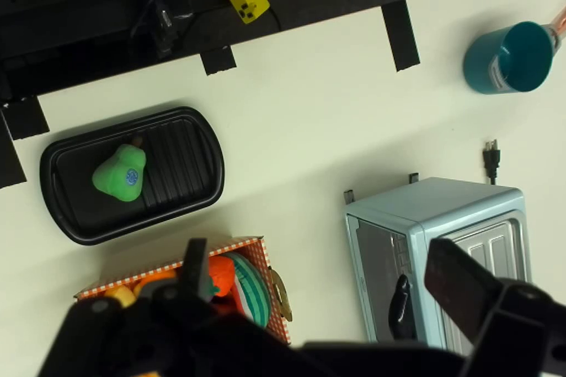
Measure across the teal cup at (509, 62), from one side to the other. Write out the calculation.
Actual span ≈ 10.0 cm
Edges: (506, 27), (512, 92)
Span in the image = sqrt((512 - 506)^2 + (92 - 27)^2) = 65 px
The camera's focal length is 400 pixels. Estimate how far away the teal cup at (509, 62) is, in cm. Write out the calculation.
Distance = focal length * actual span / span in the image = 400 * 10.0 / 65 = 61.5 cm
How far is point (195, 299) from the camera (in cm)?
11.2
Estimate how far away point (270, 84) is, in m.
0.64
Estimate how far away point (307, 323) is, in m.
0.72
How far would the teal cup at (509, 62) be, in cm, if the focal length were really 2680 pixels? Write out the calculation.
Distance = focal length * actual span / span in the image = 2680 * 10.0 / 65 = 412.3 cm
